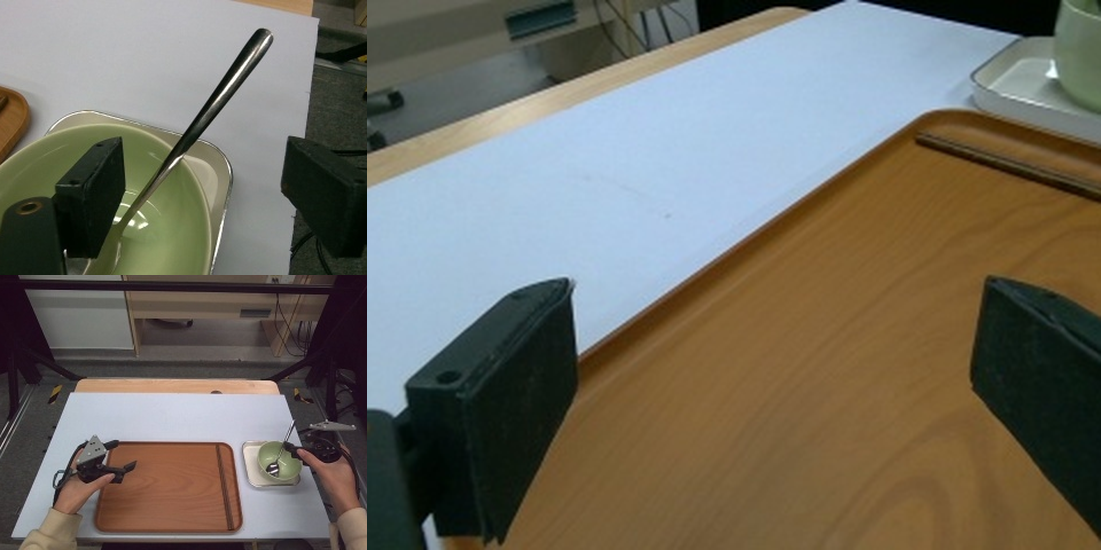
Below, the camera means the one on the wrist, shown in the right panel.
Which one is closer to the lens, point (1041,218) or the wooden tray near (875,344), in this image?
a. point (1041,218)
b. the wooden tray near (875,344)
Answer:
b
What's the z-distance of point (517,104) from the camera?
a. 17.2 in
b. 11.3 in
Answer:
a
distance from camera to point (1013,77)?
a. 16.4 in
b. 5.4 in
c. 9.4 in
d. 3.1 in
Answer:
a
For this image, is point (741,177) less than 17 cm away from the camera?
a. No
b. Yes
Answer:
a
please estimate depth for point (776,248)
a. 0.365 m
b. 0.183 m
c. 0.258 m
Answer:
c
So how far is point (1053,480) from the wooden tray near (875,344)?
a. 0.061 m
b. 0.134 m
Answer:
b
